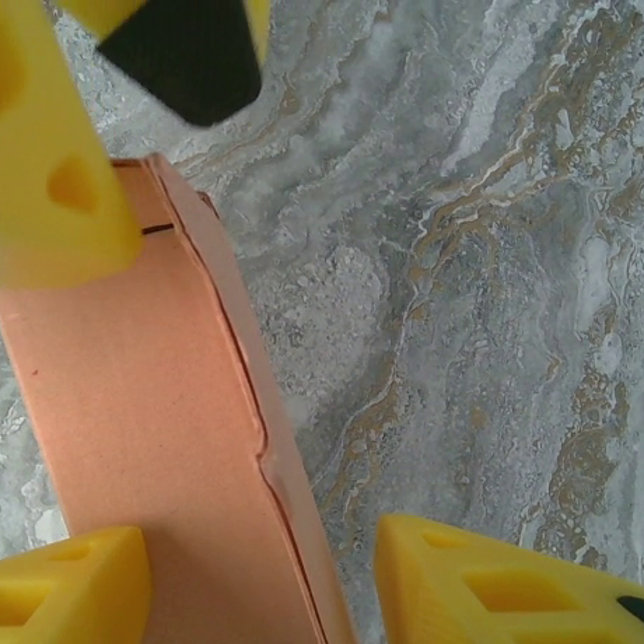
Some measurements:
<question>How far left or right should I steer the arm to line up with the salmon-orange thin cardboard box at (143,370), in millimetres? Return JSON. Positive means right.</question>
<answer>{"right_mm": -19}</answer>
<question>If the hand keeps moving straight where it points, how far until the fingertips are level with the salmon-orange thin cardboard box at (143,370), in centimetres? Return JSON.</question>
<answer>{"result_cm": 1.0}</answer>
